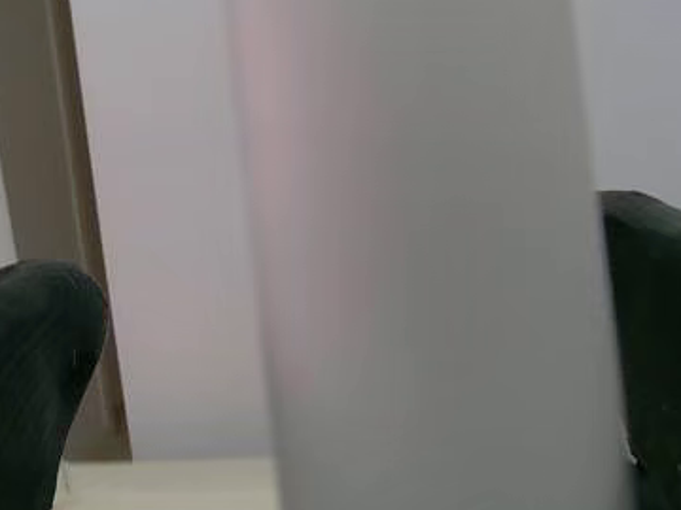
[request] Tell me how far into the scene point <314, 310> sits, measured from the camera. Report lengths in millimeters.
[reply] approx. 79 mm
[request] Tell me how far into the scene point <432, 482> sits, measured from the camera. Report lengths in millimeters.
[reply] approx. 75 mm
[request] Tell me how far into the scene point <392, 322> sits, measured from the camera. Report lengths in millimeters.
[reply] approx. 72 mm
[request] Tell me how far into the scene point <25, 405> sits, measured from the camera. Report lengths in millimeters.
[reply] approx. 73 mm
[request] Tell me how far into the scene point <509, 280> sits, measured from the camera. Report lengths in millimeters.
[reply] approx. 74 mm
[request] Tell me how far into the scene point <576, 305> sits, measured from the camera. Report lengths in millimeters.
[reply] approx. 80 mm
